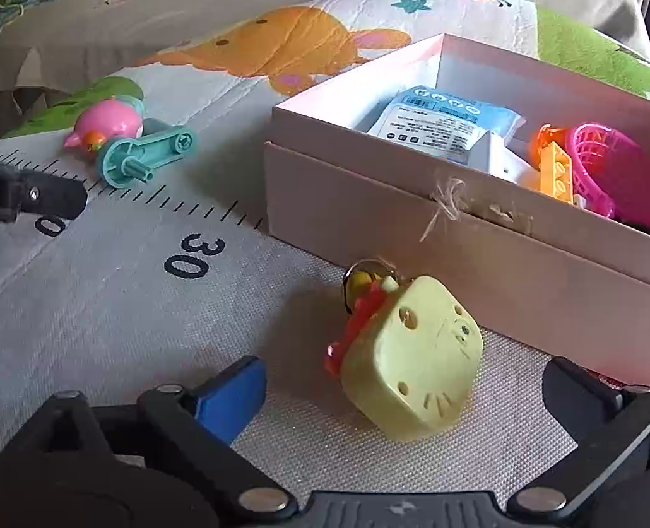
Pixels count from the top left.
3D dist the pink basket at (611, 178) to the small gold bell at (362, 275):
179 mm
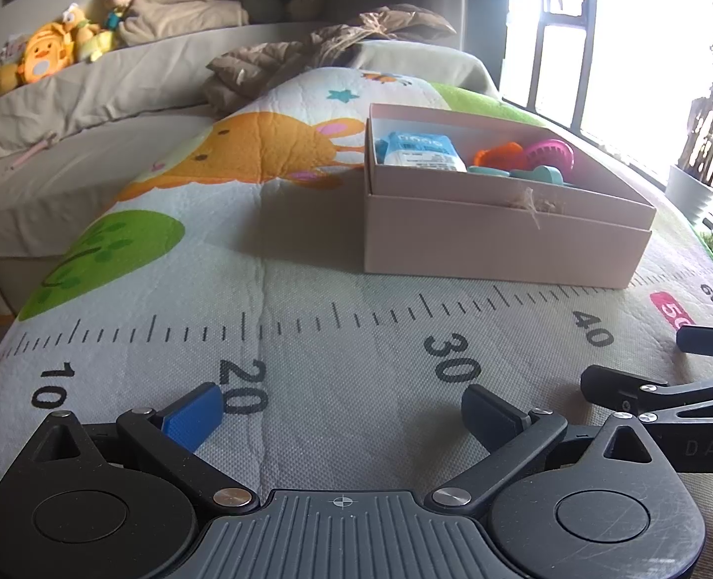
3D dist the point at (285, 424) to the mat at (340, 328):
61 mm
